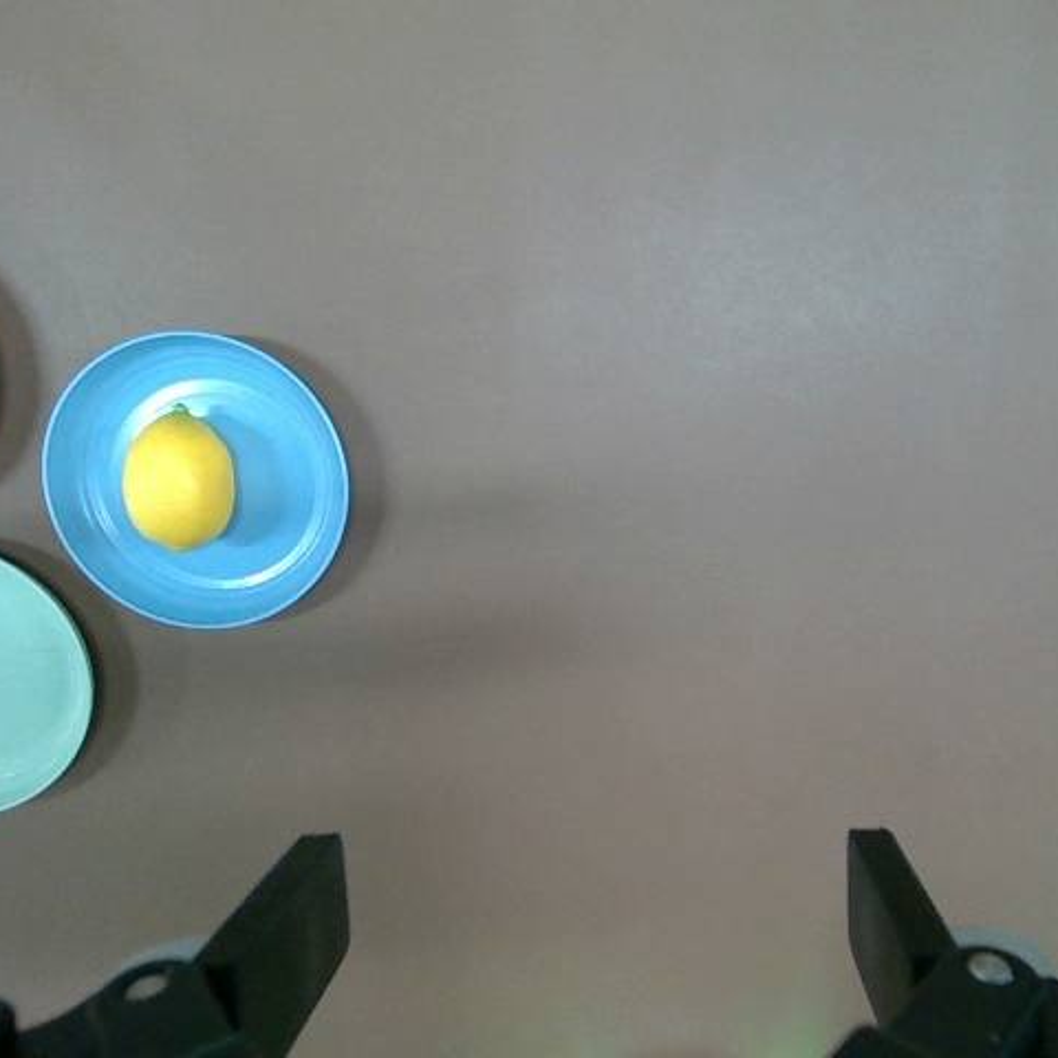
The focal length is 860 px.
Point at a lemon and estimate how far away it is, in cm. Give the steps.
Pixel: (179, 481)
Endpoints: (149, 424), (207, 540)
Apparent span = √((207 - 149)² + (540 - 424)²) = 130 px
Real span ≈ 8.1 cm
Distance from the camera = focal length · real span / apparent span = 860 · 8.1 / 130 = 53.6 cm
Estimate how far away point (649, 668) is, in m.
0.624
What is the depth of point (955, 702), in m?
0.637
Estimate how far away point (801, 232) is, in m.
0.575
